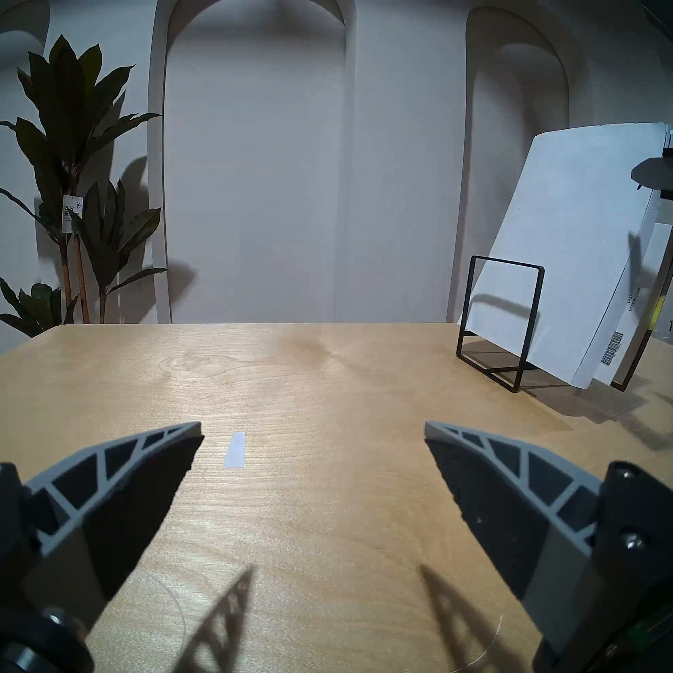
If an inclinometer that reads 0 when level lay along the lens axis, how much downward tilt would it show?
18 degrees

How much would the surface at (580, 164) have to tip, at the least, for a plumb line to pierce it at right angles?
72 degrees

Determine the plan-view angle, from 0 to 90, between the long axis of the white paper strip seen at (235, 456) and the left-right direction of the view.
85 degrees

